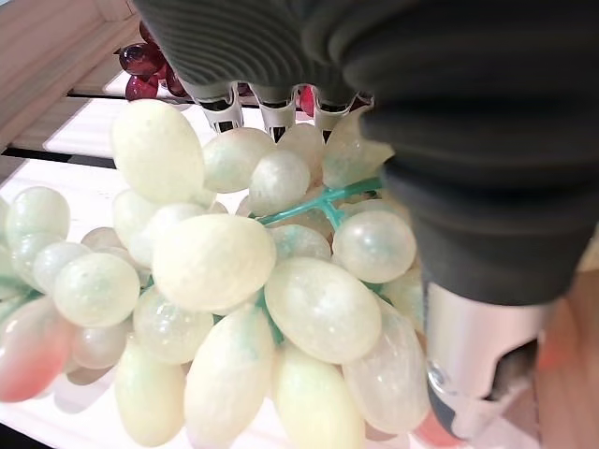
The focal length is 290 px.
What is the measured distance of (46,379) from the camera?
0.328 feet

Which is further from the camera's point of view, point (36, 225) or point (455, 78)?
point (36, 225)

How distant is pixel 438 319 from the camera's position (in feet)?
0.230

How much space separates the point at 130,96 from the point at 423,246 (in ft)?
0.871

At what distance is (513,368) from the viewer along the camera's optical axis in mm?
62

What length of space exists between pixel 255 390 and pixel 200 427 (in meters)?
0.015

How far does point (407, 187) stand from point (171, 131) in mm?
72

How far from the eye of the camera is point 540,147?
0.146ft

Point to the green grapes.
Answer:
(234, 282)

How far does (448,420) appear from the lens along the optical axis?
2.86 inches

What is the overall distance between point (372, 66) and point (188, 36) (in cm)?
4.2

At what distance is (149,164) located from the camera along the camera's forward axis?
88 millimetres

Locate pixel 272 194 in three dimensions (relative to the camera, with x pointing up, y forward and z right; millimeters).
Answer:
(18, 107, -12)

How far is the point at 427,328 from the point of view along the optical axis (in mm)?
76

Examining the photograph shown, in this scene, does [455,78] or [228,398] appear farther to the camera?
[228,398]

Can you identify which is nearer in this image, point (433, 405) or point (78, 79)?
point (433, 405)

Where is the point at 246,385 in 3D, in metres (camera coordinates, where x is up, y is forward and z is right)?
(-0.037, 0.077, -0.015)

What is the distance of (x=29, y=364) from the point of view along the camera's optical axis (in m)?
0.094
